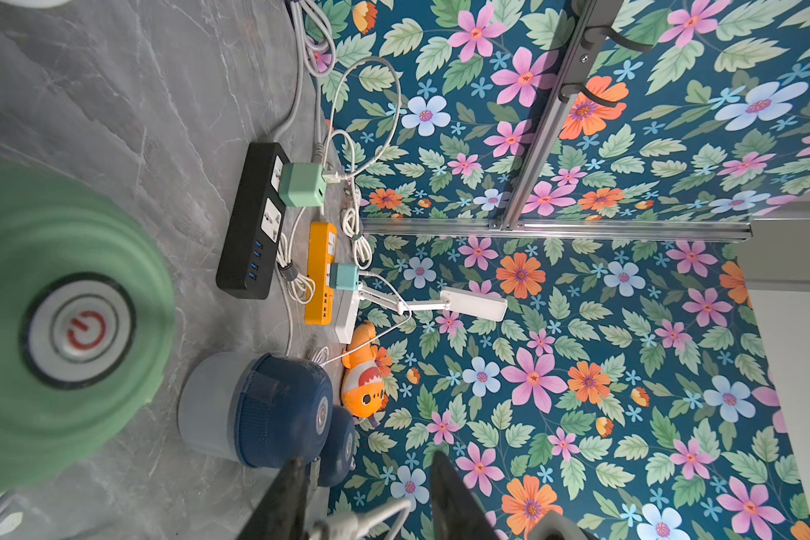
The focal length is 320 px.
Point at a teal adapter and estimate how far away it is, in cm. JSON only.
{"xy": [301, 188], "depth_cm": 34.6}
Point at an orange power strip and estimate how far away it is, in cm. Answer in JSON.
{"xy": [324, 234], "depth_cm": 52.3}
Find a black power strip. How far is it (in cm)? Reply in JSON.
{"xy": [257, 212], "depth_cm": 31.9}
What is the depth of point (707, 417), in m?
0.69
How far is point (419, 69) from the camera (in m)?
0.50
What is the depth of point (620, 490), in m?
0.68
